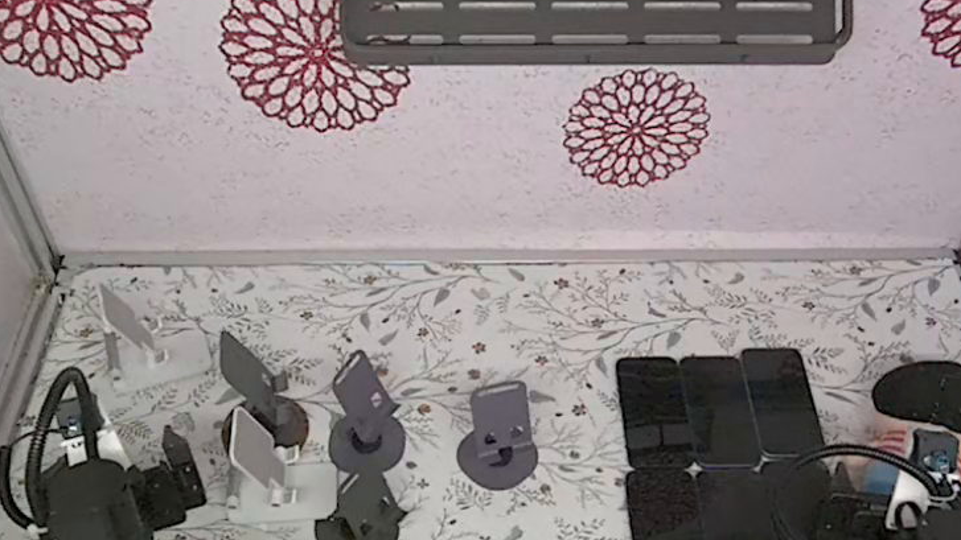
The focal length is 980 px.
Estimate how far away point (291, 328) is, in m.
1.170
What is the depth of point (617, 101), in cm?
112.1
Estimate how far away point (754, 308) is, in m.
1.192
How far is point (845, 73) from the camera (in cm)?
109.7
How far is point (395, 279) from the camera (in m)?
1.220
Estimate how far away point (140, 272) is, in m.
1.236
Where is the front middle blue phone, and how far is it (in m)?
(718, 391), 1.097 m
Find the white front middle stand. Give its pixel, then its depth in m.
(254, 453), 0.982 m
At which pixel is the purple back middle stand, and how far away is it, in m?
(499, 453), 1.004 m
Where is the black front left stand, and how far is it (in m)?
(366, 523), 0.952 m
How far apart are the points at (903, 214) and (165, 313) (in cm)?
92.7
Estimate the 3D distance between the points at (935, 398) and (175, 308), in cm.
85.3
